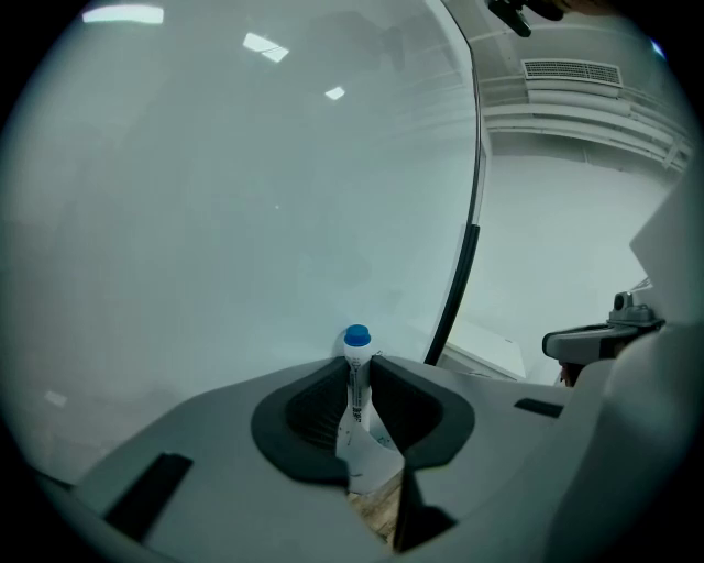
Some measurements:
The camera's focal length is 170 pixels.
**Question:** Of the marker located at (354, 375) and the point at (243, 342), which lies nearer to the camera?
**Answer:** point at (243, 342)

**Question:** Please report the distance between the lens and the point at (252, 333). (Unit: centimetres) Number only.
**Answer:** 7.0

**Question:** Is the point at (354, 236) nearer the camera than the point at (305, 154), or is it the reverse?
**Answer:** point at (305, 154)

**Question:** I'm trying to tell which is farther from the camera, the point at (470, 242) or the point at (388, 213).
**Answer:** point at (470, 242)

